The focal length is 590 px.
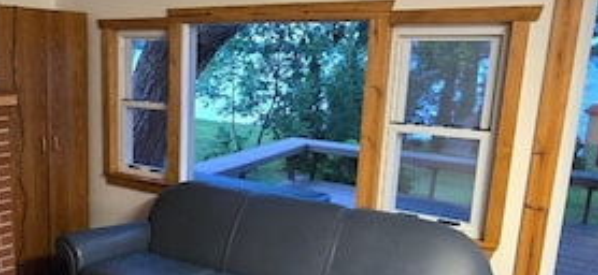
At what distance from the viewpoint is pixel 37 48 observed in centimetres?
337

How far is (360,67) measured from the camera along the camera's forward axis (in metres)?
5.59

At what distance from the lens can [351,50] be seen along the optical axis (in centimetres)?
588

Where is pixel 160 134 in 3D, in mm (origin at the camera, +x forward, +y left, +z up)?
(3978, 972, 25)

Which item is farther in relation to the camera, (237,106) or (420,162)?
(237,106)

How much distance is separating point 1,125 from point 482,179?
2491 millimetres

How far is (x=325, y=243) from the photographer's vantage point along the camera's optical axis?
9.58 feet

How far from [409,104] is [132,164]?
1932 mm

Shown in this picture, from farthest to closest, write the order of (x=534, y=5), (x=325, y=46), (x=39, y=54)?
1. (x=325, y=46)
2. (x=39, y=54)
3. (x=534, y=5)

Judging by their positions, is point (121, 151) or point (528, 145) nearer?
point (528, 145)

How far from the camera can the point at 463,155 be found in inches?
121

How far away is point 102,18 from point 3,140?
45.0 inches

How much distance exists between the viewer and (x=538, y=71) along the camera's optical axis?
9.19ft

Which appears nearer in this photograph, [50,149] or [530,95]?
[530,95]

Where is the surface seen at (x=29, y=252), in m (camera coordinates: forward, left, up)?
(3.49, 1.74, -0.75)

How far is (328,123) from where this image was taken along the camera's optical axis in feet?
19.9

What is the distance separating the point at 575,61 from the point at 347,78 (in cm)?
318

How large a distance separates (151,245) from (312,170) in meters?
2.72

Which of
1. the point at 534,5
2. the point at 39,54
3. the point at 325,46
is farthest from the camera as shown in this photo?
the point at 325,46

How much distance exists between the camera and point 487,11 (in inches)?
111

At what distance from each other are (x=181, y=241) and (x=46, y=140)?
118cm

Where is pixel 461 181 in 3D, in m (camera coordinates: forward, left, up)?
(3.11, -0.75, -0.22)

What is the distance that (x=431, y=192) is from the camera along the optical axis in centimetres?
320
